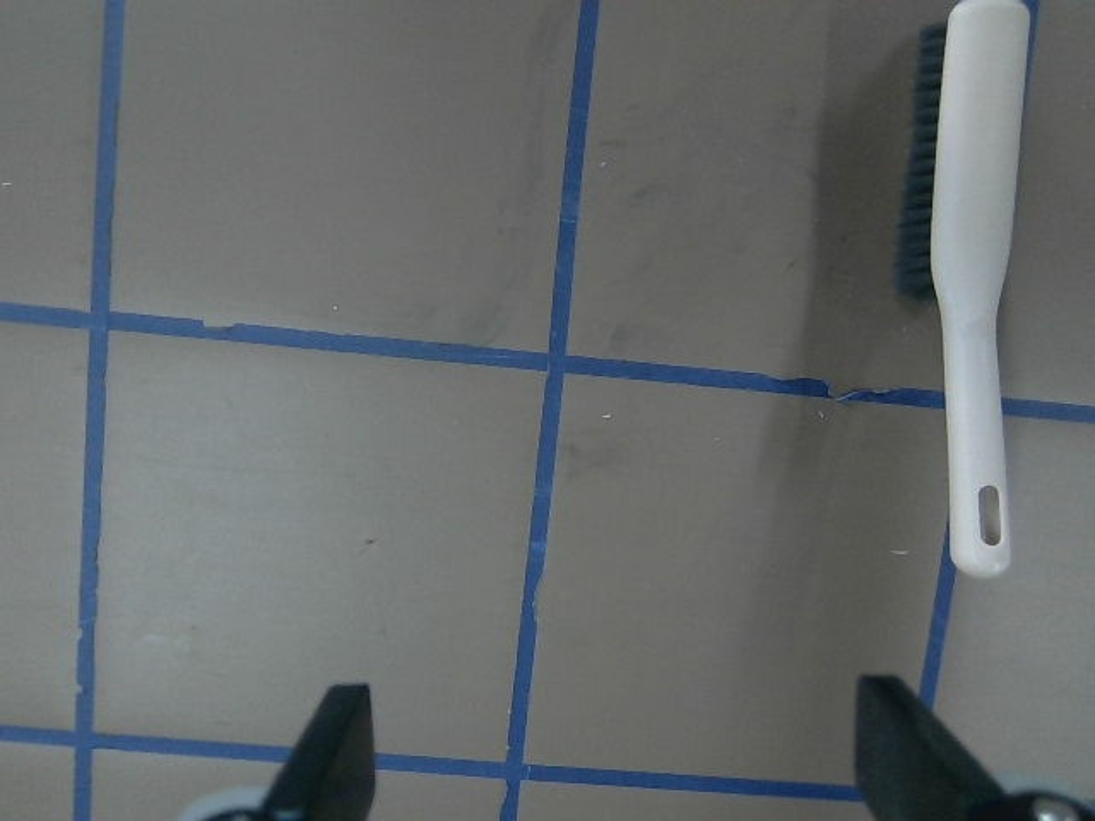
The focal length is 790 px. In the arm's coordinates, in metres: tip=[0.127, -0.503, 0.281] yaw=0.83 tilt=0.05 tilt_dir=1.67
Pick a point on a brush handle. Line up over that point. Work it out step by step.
Brush handle: pixel (979, 517)
Where the gripper would land: (557, 486)
Error right in the picture ≈ 0.194 m
Error up in the picture ≈ -0.006 m
Picture right, in the arm's axes = (cos(yaw), sin(yaw)) = (cos(0.83), sin(0.83)) = (0.675, 0.738)
Picture up, in the arm's axes = (-sin(yaw), cos(yaw)) = (-0.738, 0.675)
Move = error right × picture right + error up × picture up = 0.194 × (0.675, 0.738) + (-0.006) × (-0.738, 0.675) = (0.135, 0.139) m
Target = tip + move = (0.127, -0.503) + (0.135, 0.139) = (0.262, -0.364) m
Length of the move = √(0.135² + 0.139²) = 0.194 m
Lined up before moving (within 0.02 m)? 0.194 ≥ 0.02, so no
